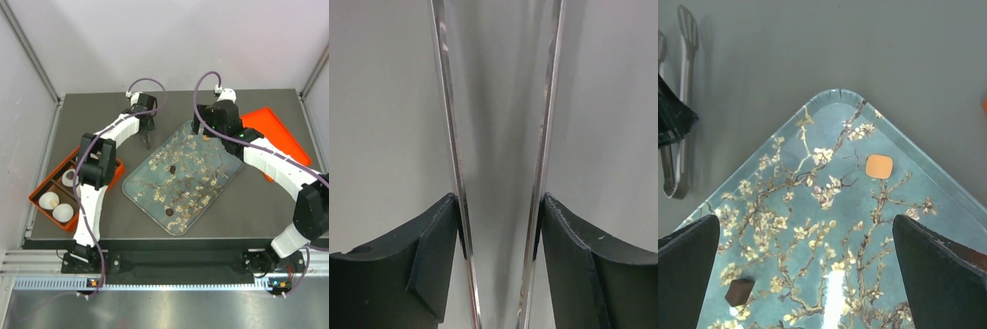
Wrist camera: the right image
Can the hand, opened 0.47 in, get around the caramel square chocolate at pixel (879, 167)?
No
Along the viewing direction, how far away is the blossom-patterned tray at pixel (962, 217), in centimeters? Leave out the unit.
30.0
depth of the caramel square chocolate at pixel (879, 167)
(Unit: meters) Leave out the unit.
0.319
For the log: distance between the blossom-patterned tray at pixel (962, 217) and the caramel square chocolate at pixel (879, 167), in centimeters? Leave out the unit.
9.9
